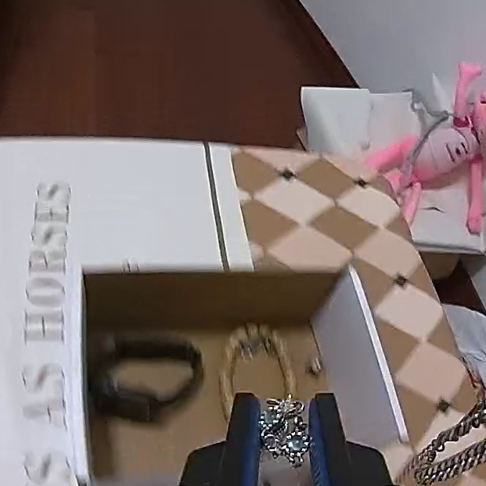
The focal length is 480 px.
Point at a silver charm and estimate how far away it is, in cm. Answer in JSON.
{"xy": [283, 425], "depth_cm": 13.1}
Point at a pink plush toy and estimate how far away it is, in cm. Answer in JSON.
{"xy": [479, 124], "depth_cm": 83.2}
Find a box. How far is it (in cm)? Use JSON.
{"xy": [322, 315], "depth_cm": 35.0}
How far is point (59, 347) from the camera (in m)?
0.295
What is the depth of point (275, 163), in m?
0.459
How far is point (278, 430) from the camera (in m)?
0.130
